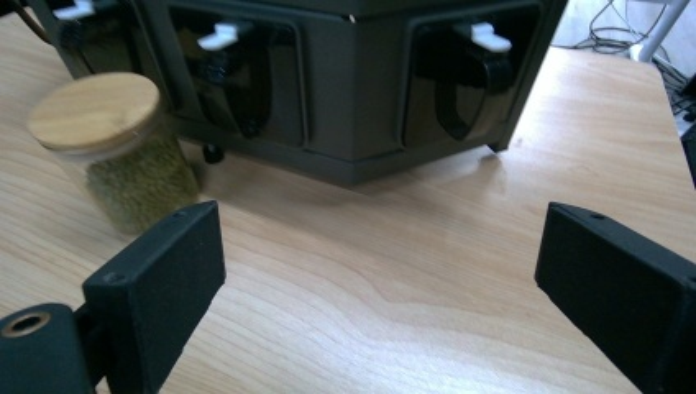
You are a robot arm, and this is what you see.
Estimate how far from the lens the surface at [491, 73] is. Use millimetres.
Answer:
about 184 millimetres
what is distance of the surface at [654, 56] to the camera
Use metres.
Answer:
about 1.640 metres
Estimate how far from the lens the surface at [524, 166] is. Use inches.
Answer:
about 11.3 inches
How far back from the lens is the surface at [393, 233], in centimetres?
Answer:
about 24.4 centimetres
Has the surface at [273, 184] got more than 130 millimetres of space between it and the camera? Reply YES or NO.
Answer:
YES
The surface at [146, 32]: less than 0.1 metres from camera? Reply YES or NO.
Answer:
NO
